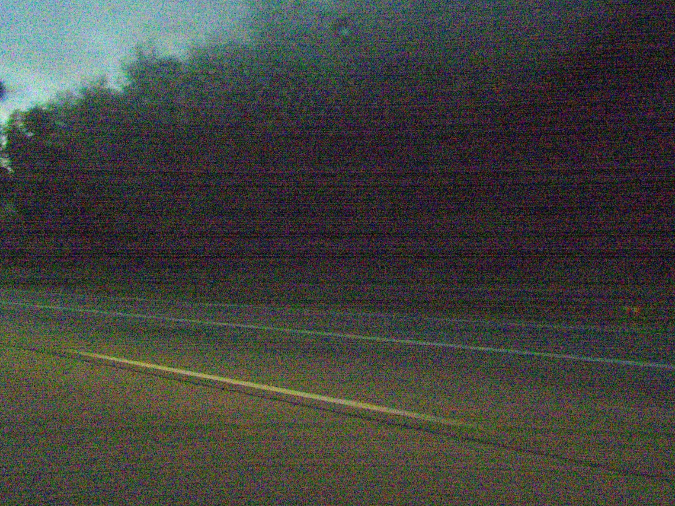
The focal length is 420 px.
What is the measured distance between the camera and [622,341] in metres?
8.66

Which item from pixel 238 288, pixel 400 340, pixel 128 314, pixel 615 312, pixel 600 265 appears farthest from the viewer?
pixel 600 265

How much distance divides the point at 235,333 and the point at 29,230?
55210 millimetres

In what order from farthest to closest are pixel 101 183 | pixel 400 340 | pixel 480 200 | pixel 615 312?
pixel 101 183 → pixel 480 200 → pixel 615 312 → pixel 400 340

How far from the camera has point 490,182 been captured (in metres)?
27.7

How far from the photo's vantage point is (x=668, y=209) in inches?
740

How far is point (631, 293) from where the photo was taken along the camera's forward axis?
499 inches

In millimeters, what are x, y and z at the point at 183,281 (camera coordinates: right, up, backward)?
(-8182, -1428, -22131)

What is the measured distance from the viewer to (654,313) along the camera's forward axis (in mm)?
10620

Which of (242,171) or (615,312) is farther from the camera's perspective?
(242,171)

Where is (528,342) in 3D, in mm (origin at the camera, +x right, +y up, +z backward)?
(3704, -1669, -8457)

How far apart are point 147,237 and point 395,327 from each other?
2809cm

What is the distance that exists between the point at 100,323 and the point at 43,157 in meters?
55.7

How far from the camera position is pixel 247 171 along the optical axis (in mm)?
32622

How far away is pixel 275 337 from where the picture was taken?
8.79 metres

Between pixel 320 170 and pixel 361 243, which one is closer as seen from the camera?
pixel 361 243

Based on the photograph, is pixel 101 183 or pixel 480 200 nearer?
pixel 480 200

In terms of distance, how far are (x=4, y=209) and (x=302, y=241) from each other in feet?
159

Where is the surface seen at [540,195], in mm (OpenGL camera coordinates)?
(9728, 2643, -20986)

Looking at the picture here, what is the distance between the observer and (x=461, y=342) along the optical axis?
8366mm

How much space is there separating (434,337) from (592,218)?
15.7 metres

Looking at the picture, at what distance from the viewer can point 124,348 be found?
745cm

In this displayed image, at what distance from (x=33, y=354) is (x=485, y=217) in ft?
59.4
